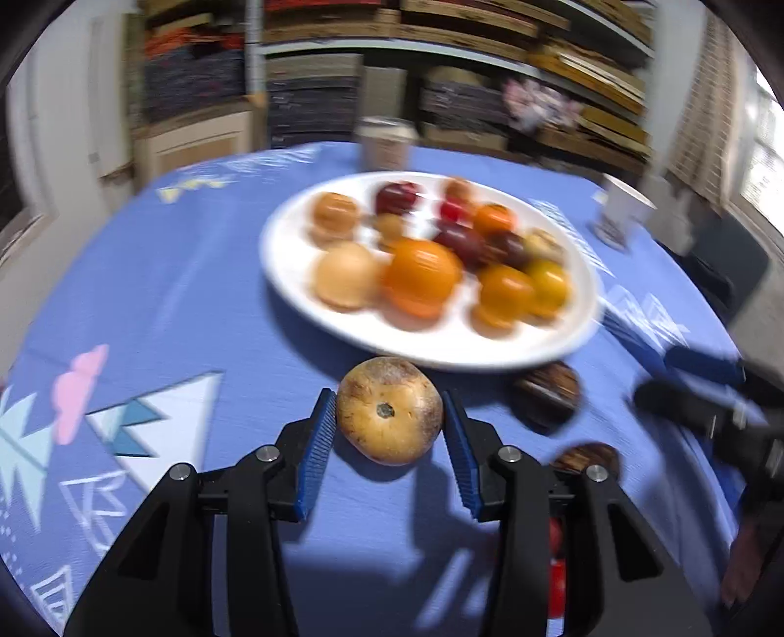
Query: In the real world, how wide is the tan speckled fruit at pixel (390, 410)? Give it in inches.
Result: 1.7 in.
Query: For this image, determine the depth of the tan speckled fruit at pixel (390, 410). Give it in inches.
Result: 4.2 in.
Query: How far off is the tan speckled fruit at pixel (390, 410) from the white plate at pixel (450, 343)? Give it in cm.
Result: 7.7 cm.
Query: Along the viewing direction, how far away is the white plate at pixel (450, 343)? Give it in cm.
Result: 17.2 cm.
